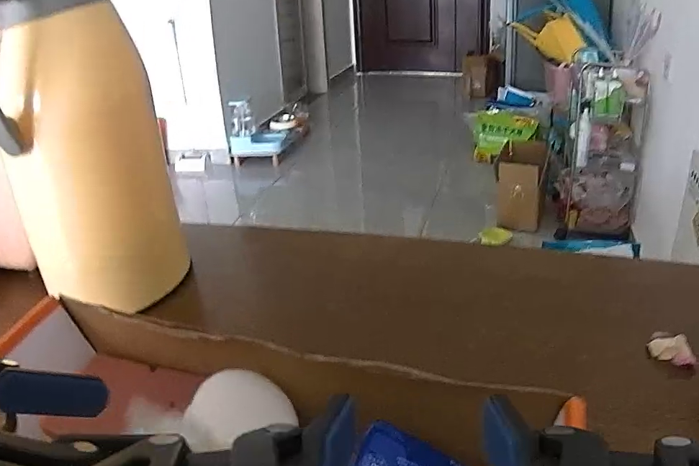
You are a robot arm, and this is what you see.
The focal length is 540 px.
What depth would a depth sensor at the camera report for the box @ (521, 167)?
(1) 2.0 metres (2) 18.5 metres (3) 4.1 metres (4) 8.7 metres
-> (1)
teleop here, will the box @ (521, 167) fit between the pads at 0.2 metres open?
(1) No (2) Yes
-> (2)
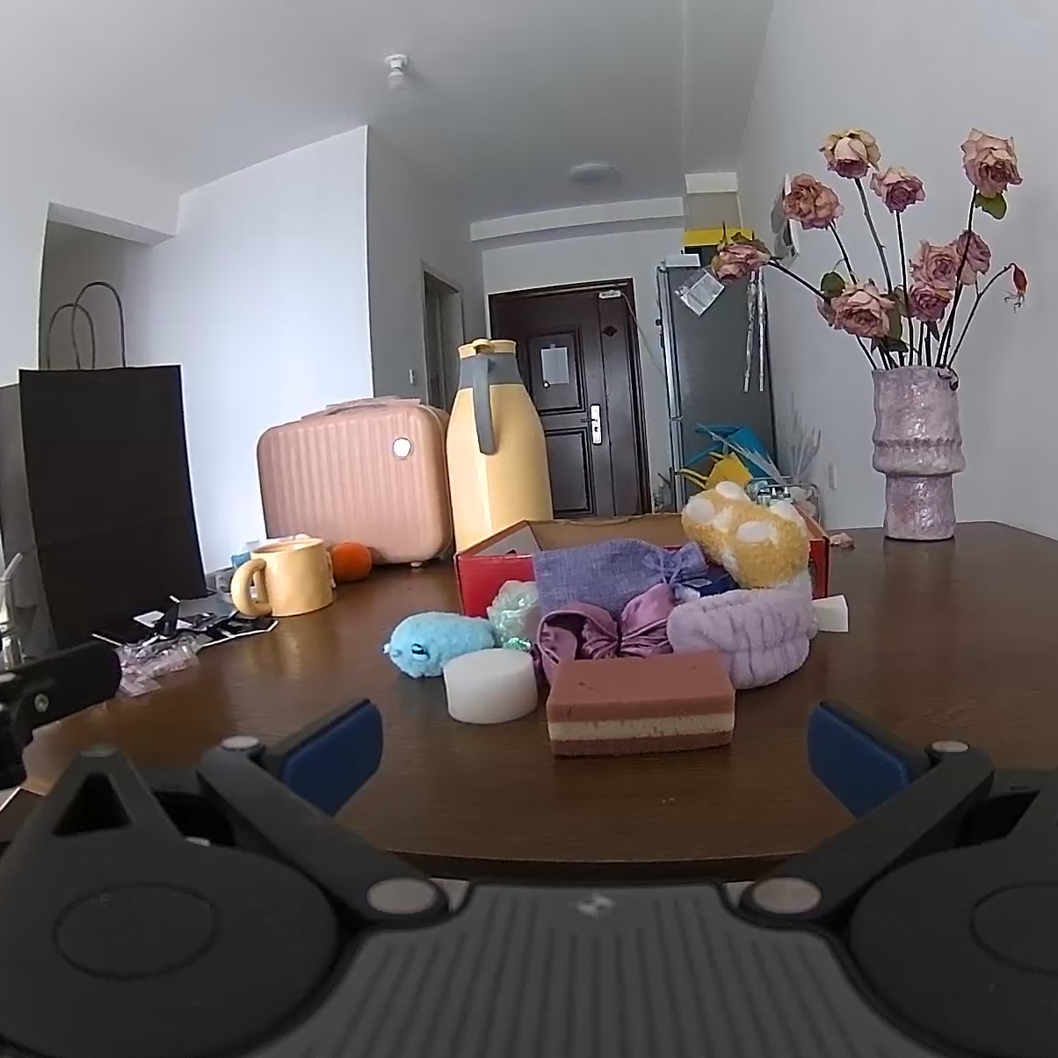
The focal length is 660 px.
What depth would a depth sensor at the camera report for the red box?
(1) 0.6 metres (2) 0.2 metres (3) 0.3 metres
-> (1)
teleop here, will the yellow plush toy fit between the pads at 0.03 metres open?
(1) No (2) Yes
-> (1)
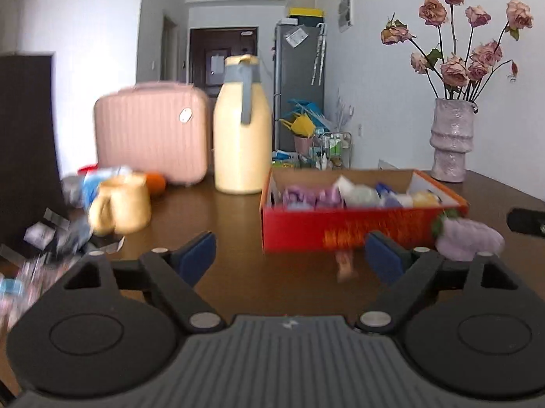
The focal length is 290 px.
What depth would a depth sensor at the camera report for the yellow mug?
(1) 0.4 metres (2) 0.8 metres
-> (1)
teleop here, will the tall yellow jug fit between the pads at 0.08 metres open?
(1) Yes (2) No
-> (2)
